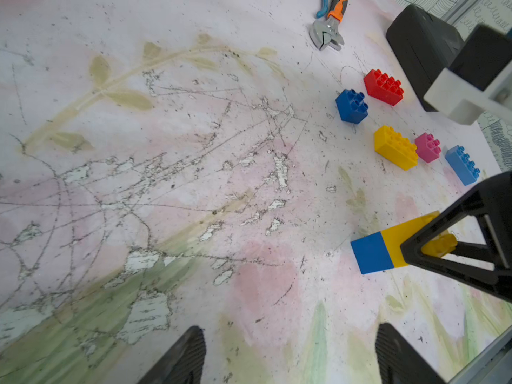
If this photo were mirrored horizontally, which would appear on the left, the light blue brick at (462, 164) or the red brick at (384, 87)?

the light blue brick

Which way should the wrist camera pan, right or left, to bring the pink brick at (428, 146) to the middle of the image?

right

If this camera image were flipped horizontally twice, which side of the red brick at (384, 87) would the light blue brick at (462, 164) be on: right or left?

right

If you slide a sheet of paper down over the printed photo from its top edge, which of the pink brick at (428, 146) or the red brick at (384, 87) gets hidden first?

the red brick

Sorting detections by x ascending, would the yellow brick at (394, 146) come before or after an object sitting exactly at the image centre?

after

